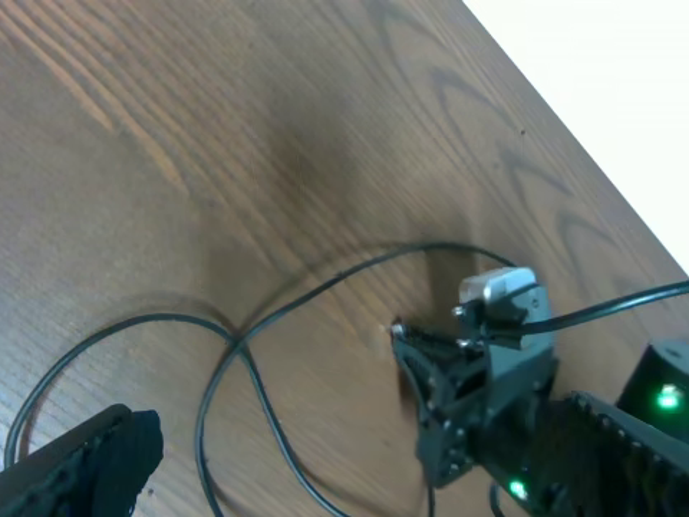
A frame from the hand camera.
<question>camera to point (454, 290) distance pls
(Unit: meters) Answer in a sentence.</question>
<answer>Point (454, 290) has a depth from the camera of 0.416 meters.</answer>
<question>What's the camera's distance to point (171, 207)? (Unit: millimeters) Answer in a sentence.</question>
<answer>The camera is separated from point (171, 207) by 315 millimeters.</answer>
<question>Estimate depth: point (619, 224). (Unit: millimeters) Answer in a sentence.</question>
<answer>In this image, the depth of point (619, 224) is roughly 544 millimeters.</answer>
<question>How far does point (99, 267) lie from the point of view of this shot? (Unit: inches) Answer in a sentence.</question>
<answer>The distance from the camera to point (99, 267) is 11.4 inches.</answer>
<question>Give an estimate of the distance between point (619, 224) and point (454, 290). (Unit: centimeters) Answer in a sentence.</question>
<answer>The real-world distance between point (619, 224) and point (454, 290) is approximately 26.8 centimeters.</answer>
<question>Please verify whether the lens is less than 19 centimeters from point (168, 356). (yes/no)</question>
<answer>no</answer>
